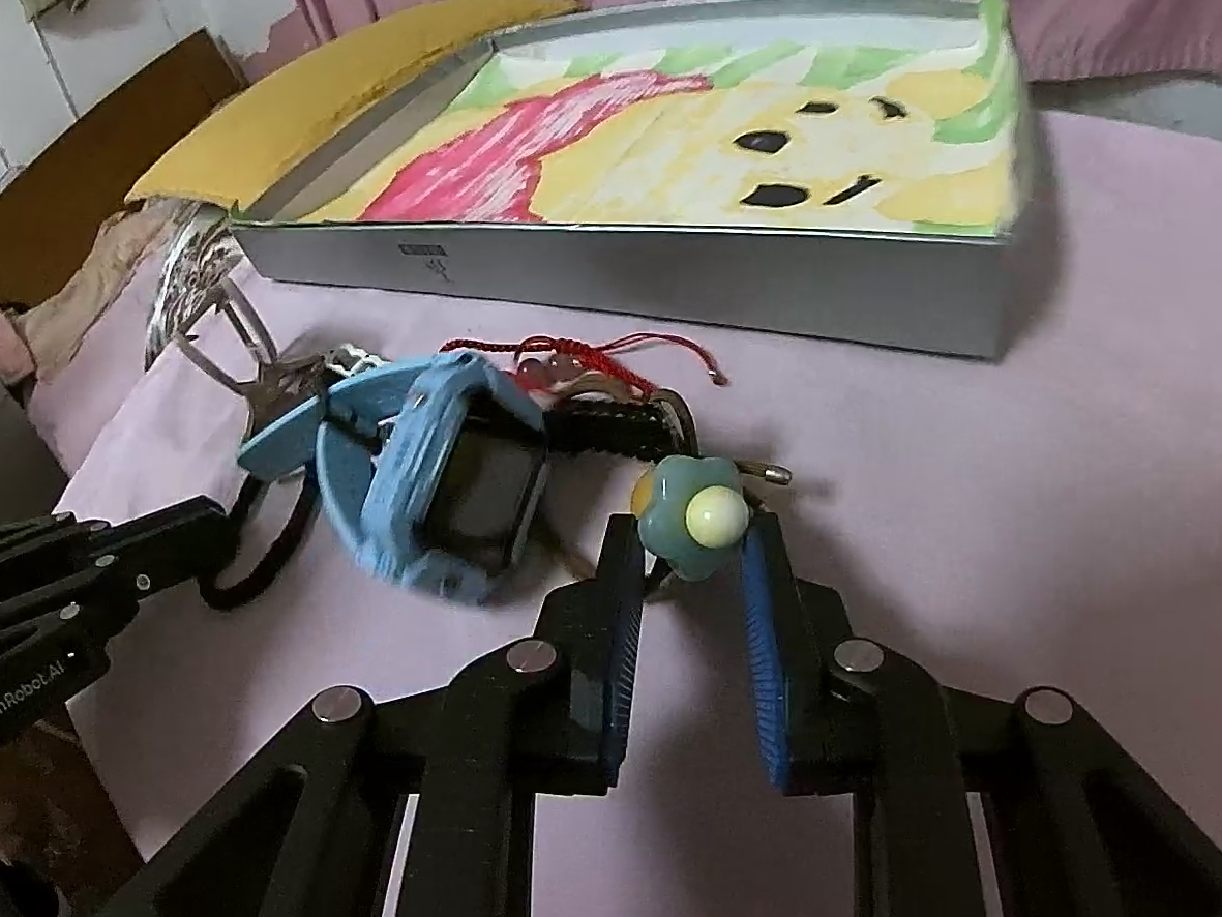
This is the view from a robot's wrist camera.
<question>The arm must reach the blue watch, starting from the green flower hair clip; which direction across the image is that, right or left?</question>
<answer>Left.</answer>
<question>Sweeping your eyes across the image from right to left, which do you reach first, the green flower hair clip or the blue watch?</question>
<answer>The green flower hair clip.</answer>
